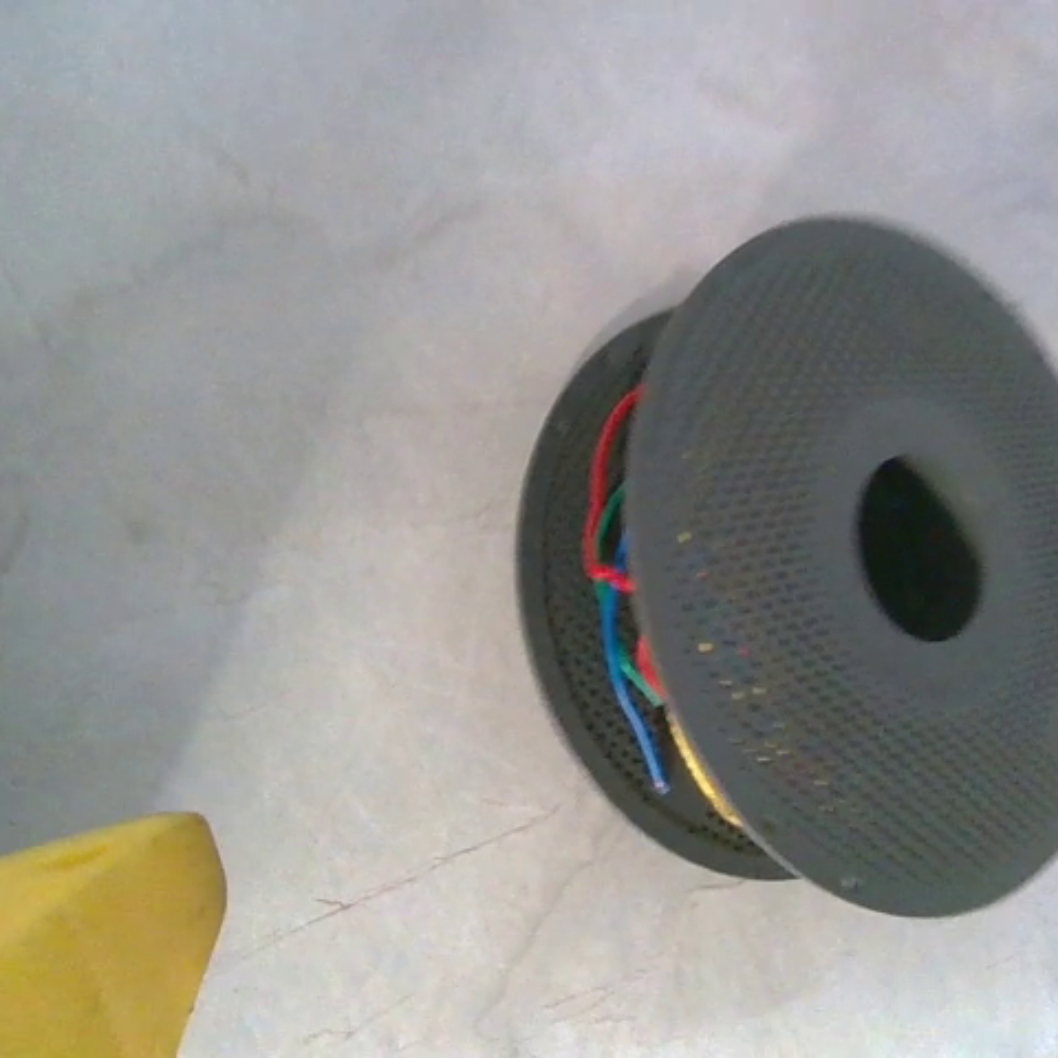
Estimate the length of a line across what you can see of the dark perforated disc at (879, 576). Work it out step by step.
True size: about 19.1 cm
Edges: (765, 234), (988, 901)
Size in pixels = sqrt((988 - 765)^2 + (901 - 234)^2) = 703 px
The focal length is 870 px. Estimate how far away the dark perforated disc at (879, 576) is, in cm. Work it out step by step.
Depth = focal length * true size / size in pixels = 870 * 19.1 / 703 = 23.6 cm
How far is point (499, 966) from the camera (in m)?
0.228
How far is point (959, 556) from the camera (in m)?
0.261
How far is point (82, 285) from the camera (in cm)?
20.6
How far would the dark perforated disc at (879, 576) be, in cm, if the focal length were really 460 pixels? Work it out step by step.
Depth = focal length * true size / size in pixels = 460 * 19.1 / 703 = 12.5 cm
